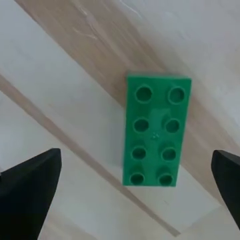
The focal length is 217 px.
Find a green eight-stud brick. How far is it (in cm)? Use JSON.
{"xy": [156, 130], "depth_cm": 11.3}
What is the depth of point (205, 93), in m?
0.126
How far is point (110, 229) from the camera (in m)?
0.164
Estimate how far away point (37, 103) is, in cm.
12.9
